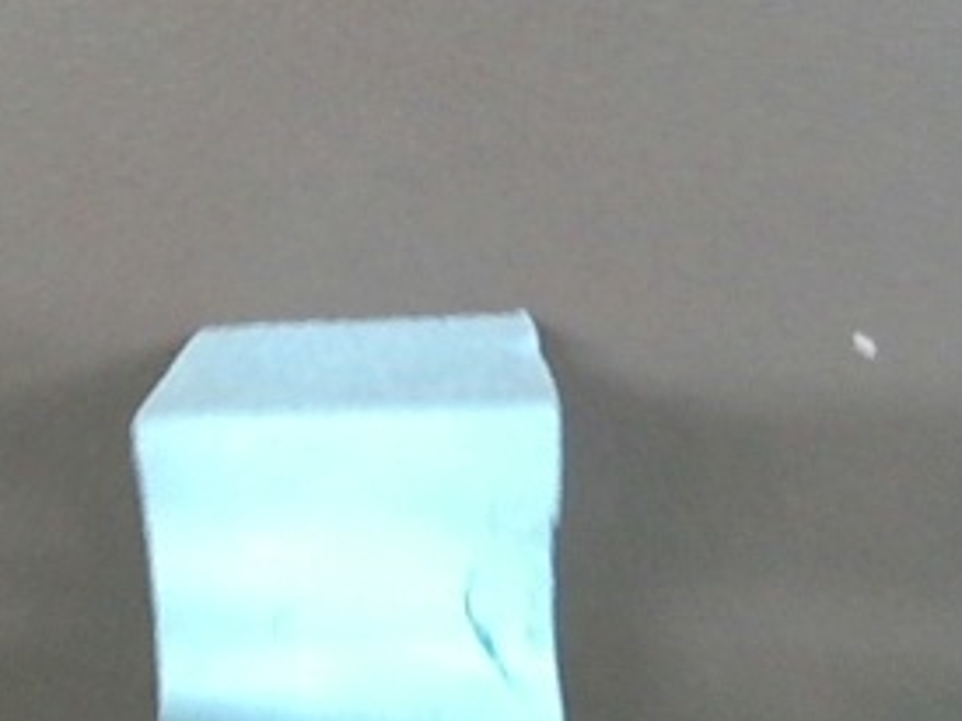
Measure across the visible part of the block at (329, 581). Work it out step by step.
Real span ≈ 5.3 cm
Opposite edges: (152, 586), (550, 576)
Span in pixels = √((550 - 152)² + (586 - 576)²) = 398 px
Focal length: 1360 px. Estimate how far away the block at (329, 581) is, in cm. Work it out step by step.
Distance from the camera = focal length · real span / span in pixels = 1360 · 5.3 / 398 = 18.1 cm
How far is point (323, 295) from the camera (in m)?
0.23
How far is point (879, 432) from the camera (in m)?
0.23
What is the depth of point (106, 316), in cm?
23.7
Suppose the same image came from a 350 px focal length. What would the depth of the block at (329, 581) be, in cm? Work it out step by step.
Distance from the camera = focal length · real span / span in pixels = 350 · 5.3 / 398 = 4.7 cm
